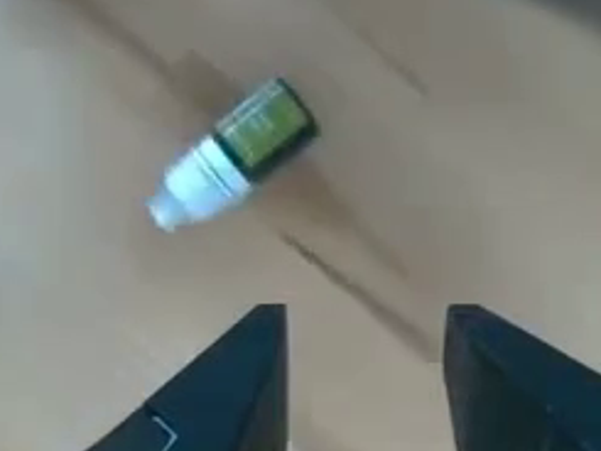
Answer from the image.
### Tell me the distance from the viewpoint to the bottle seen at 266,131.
It's about 19.9 cm away.

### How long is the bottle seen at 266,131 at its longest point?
My estimate is 4.8 cm.

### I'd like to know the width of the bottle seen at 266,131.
About 1.6 cm.

